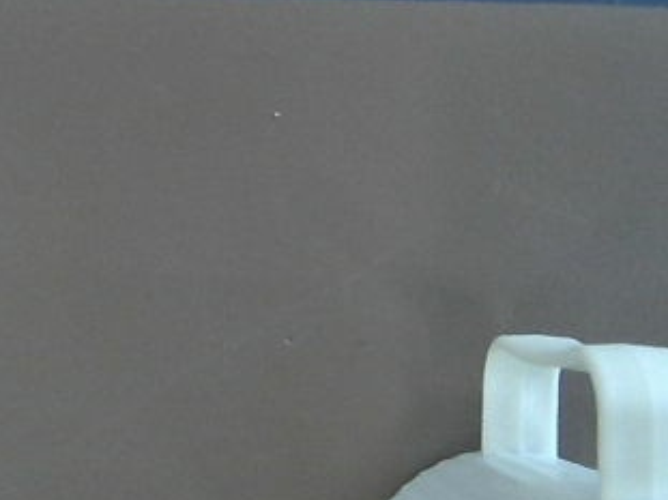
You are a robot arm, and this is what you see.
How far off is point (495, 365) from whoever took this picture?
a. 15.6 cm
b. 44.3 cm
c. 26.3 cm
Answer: c
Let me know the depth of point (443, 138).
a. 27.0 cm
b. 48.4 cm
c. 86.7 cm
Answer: a
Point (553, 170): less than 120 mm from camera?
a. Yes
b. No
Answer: b
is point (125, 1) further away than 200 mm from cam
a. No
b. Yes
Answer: b
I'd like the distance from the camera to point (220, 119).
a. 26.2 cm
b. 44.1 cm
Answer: a
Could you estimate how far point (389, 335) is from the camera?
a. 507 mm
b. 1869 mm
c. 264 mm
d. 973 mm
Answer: c
